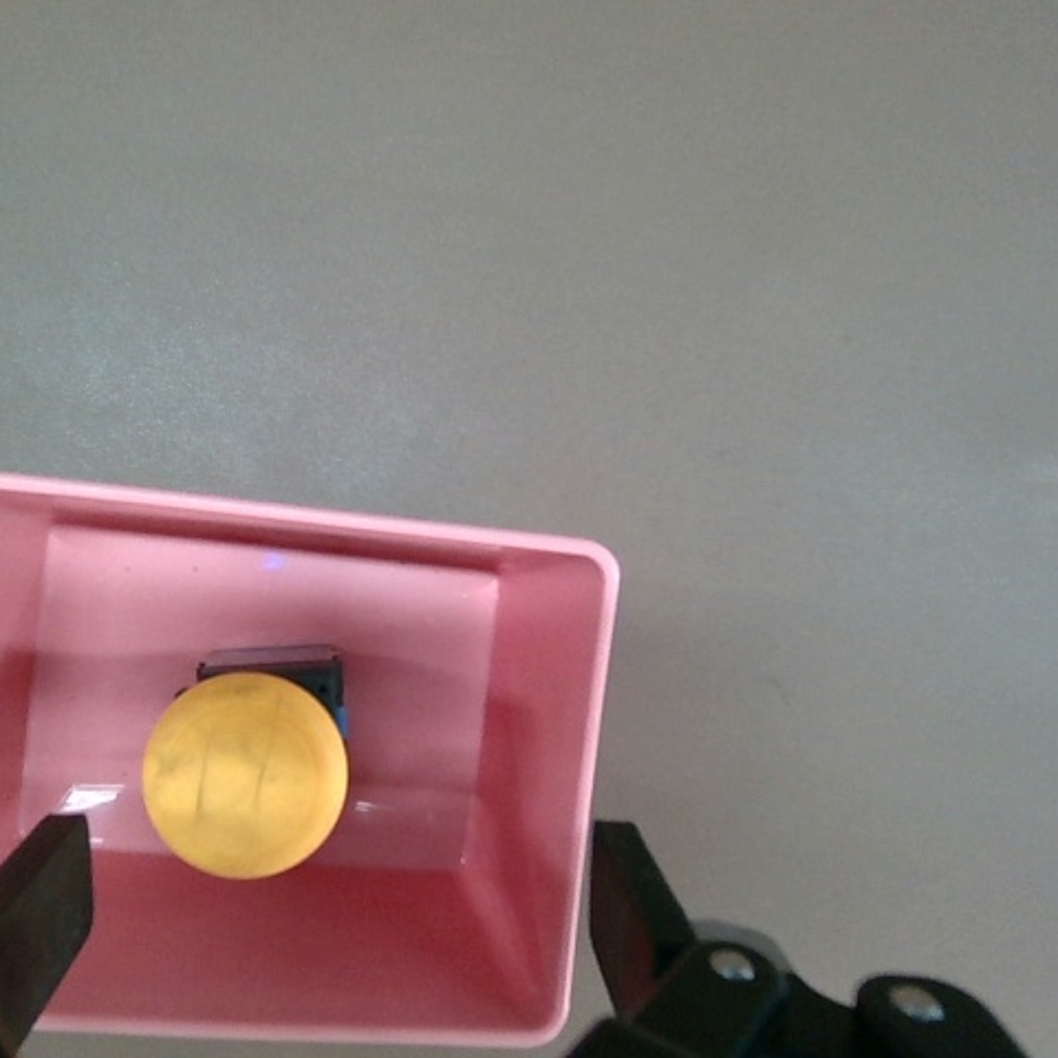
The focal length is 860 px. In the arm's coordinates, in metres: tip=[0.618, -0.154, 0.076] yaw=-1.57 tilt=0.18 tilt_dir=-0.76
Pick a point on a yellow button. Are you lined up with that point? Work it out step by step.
Yellow button: pixel (245, 754)
Where the gripper would land: (329, 746)
Gap right in the picture ≈ -0.019 m
Gap up in the picture ≈ 0.019 m
Picture right, in the arm's axes = (cos(yaw), sin(yaw)) = (cos(-1.57), sin(-1.57)) = (0.001, -1.000)
Picture up, in the arm's axes = (-sin(yaw), cos(yaw)) = (1.000, 0.001)
Move = gap right × picture right + gap up × picture up = -0.019 × (0.001, -1.000) + 0.019 × (1.000, 0.001) = (0.019, 0.019) m
New position = tip + move = (0.618, -0.154) + (0.019, 0.019) = (0.637, -0.135) m
Length of the move = √(0.019² + 0.019²) = 0.027 m
Lined up (within 0.02 m)? 0.027 ≥ 0.02, so no
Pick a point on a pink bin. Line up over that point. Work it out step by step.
Pink bin: pixel (58, 605)
Where the gripper would land: (329, 746)
Gap right in the picture ≈ -0.073 m
Gap up in the picture ≈ 0.042 m
Picture right, in the arm's axes = (cos(yaw), sin(yaw)) = (cos(-1.57), sin(-1.57)) = (0.001, -1.000)
Picture up, in the arm's axes = (-sin(yaw), cos(yaw)) = (1.000, 0.001)
Move = gap right × picture right + gap up × picture up = -0.073 × (0.001, -1.000) + 0.042 × (1.000, 0.001) = (0.042, 0.073) m
New position = tip + move = (0.618, -0.154) + (0.042, 0.073) = (0.660, -0.081) m
Length of the move = √(0.042² + 0.073²) = 0.084 m
Lined up to begin with (within 0.02 m)? 0.084 ≥ 0.02, so no
